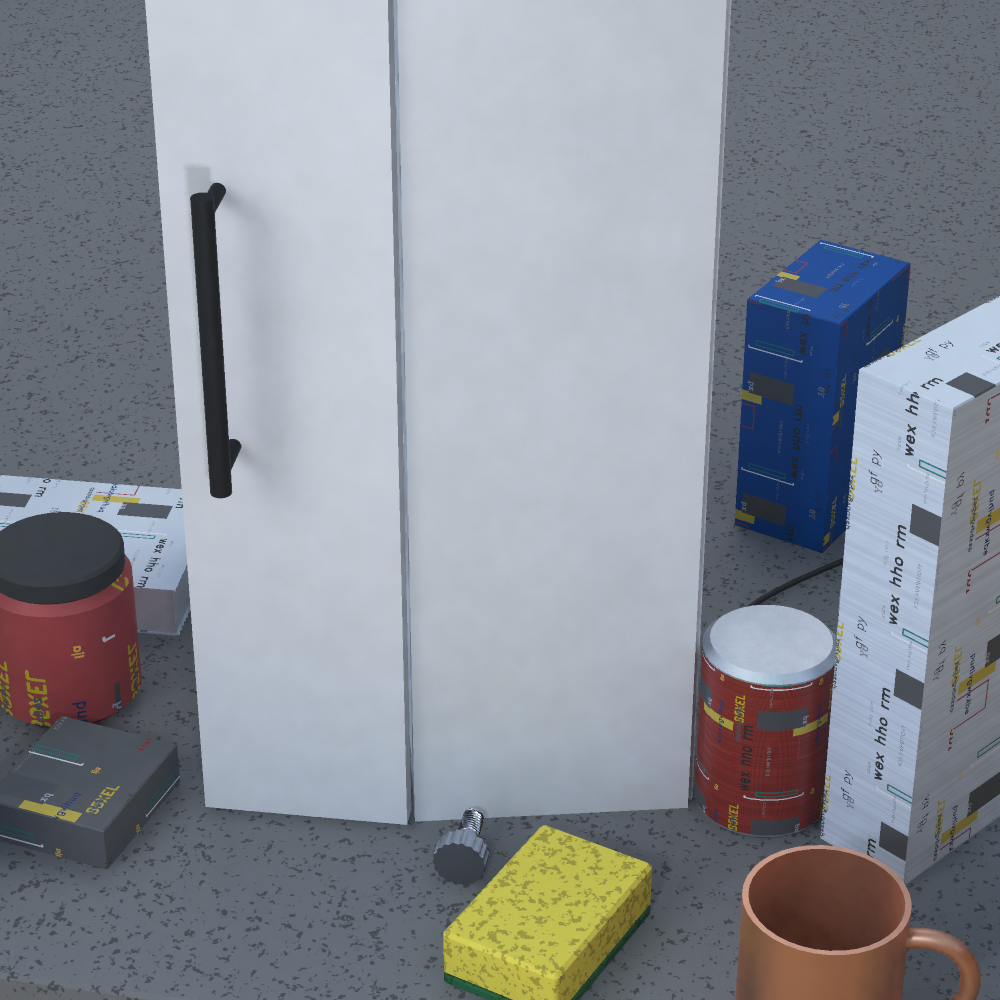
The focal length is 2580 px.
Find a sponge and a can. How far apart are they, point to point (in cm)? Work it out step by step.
Sponge: at (548, 920), depth ≈ 130.8 cm
Can: at (764, 720), depth ≈ 137.1 cm
Offset across the image ≈ 15.0 cm
Depth offset = 137.1 - 130.8 = 6.3 cm
Total distance = √(offset across the image² + depth offset²) = √(15.0² + 6.3²) = 16.3 cm
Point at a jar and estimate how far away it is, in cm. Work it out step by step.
Location: (66, 620)
Edges: (71, 512), (71, 717)
Apparent size = 717 - 512 = 205 px
Real size ≈ 12.0 cm
Distance = focal length · real size / apparent size = 2580 · 12.0 / 205 = 151.0 cm
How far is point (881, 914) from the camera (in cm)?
127.7
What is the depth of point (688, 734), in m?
1.414
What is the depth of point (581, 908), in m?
1.316
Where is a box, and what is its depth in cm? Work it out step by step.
Location: (811, 387)
Edges: (769, 535), (844, 246)
Apparent size = √((844 - 769)² + (535 - 246)²) = 299 px
Real size ≈ 19.3 cm
Distance = focal length · real size / apparent size = 2580 · 19.3 / 299 = 166.5 cm
